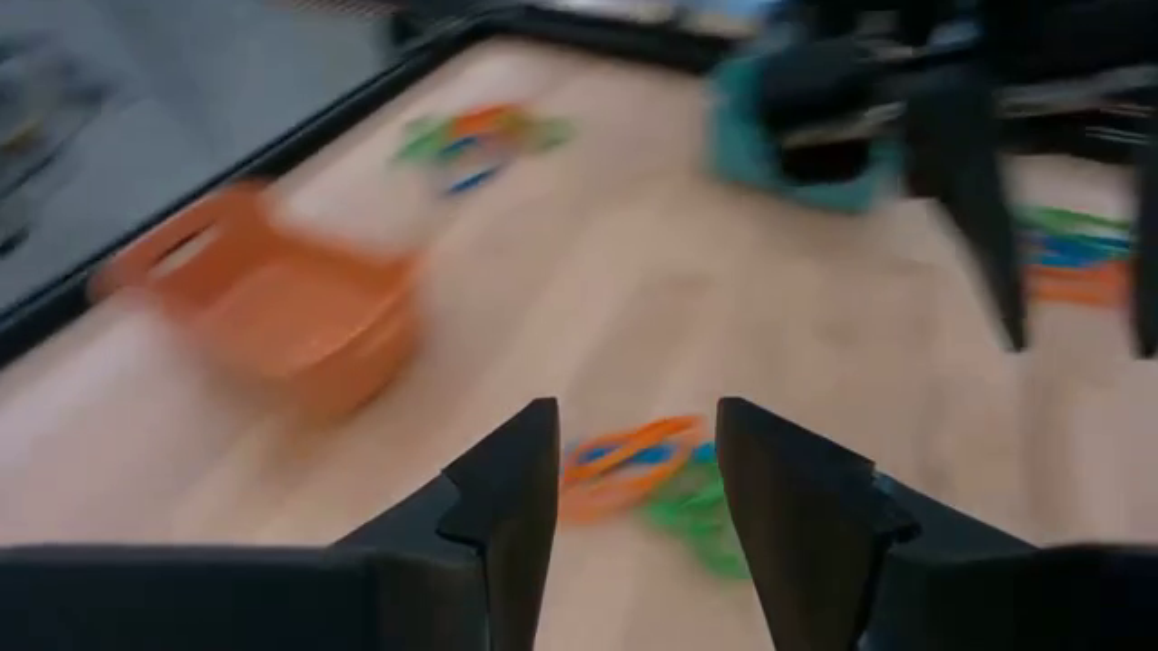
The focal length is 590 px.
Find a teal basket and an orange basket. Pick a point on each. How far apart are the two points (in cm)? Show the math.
Teal basket: pixel (746, 163), depth: about 43.9 cm
Orange basket: pixel (295, 306), depth: about 36.5 cm
Offset across the image: about 32.2 cm
Depth offset = 43.9 - 36.5 = 7.4 cm
Straight-line distance = sqrt(offset across the image^2 + depth offset^2) = sqrt(32.2^2 + 7.4^2) = 33.0 cm
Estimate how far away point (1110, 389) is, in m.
0.334
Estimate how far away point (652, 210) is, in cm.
44.5
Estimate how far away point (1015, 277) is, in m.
0.166
